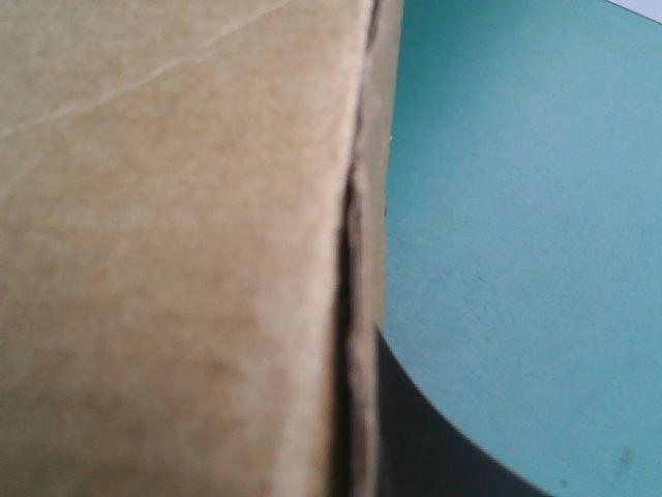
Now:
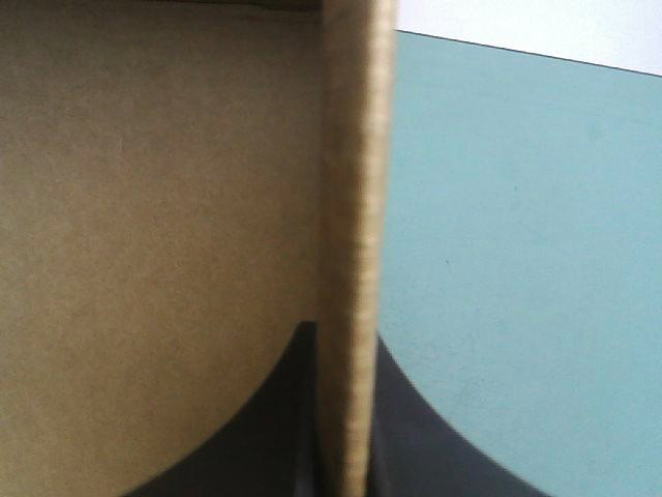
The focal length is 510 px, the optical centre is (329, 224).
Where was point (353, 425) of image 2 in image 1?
moved
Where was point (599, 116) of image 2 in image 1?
out of view
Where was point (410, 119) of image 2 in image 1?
[640, 81]
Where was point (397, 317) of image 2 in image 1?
[578, 261]
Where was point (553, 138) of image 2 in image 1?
out of view
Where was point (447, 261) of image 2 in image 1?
[652, 228]
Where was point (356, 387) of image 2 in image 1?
moved
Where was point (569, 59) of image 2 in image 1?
out of view
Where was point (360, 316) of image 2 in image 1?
moved
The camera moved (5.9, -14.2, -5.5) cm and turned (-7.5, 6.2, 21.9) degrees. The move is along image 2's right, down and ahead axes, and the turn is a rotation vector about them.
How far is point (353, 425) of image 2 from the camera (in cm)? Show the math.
Match in image 1: it moved, so can't triangulate
Depth ≈ 7.5 cm
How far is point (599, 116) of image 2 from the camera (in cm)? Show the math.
Match in image 1: out of view, so can't triangulate
Depth ≈ 44.9 cm
